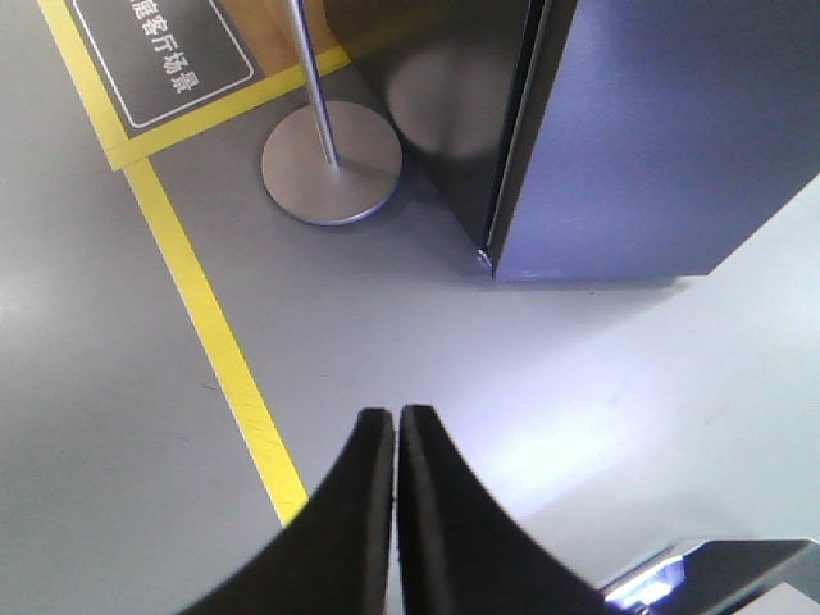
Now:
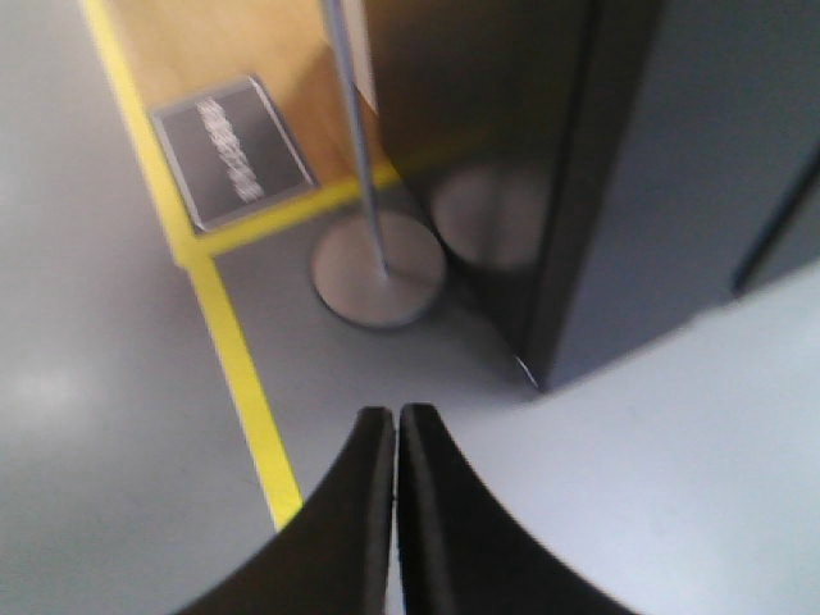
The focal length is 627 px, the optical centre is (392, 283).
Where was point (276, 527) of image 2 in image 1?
[240, 429]
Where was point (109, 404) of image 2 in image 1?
[53, 317]
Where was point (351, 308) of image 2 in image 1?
[304, 206]
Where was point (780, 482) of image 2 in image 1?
[734, 360]
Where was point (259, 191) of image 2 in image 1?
[193, 79]
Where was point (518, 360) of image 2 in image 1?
[481, 254]
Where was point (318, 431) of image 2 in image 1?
[277, 334]
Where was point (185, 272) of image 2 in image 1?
[120, 174]
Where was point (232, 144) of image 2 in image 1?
[159, 26]
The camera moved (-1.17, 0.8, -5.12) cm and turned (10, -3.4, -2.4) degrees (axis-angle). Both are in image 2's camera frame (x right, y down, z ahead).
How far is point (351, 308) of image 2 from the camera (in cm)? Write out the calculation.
In image 1: (304, 206)
Lens distortion: small
With the camera's turn undone = (304, 206) rotated by (-10, 3.4, 2.4) degrees = (343, 313)
Disparity in x = 343 - 351 = -8 px, too small to triangulate
Depth ~ 126.1 cm
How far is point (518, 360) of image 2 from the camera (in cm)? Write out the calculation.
In image 1: (481, 254)
Lens distortion: small
With the camera's turn undone = (481, 254) rotated by (-10, 3.4, 2.4) degrees = (519, 369)
Disparity in y = 369 - 360 = 9 px, too small to triangulate
Depth ~ 119.6 cm
